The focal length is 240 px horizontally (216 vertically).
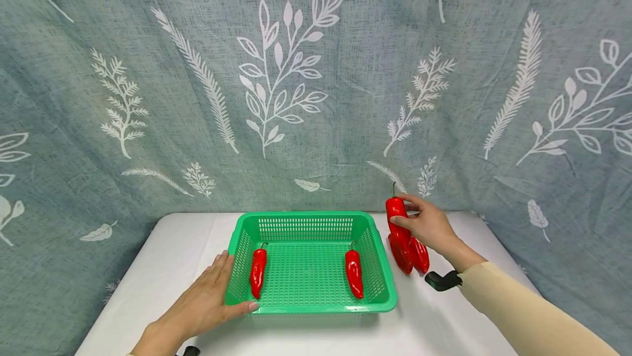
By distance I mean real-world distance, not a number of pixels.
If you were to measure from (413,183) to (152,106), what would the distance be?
0.644 meters

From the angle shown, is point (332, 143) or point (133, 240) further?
point (133, 240)

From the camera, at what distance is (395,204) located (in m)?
0.543

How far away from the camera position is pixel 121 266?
24.73 inches

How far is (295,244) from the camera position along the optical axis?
679 mm

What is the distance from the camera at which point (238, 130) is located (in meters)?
0.533

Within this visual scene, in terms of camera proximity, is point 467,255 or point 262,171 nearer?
point 467,255

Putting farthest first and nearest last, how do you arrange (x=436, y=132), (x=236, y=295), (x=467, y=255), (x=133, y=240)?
1. (x=133, y=240)
2. (x=436, y=132)
3. (x=236, y=295)
4. (x=467, y=255)

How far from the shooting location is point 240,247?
1.918ft

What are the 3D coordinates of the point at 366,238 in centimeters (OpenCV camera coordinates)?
(14.5, 17.1, 61.5)

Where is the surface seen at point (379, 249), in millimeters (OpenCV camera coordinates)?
(161, 182, 552)

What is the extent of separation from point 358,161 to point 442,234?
26.9 centimetres

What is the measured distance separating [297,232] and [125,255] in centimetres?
45.3

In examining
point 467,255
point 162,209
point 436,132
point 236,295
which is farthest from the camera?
point 162,209

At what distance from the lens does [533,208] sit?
1.888ft

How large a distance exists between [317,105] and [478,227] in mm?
638

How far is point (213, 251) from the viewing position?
680 millimetres

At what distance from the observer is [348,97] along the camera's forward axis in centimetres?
48.0

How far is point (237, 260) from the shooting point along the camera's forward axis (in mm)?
558

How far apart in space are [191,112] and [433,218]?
536 millimetres

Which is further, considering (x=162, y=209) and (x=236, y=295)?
(x=162, y=209)

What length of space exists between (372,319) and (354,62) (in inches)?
22.65

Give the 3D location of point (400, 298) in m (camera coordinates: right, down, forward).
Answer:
(0.212, 0.310, 0.562)
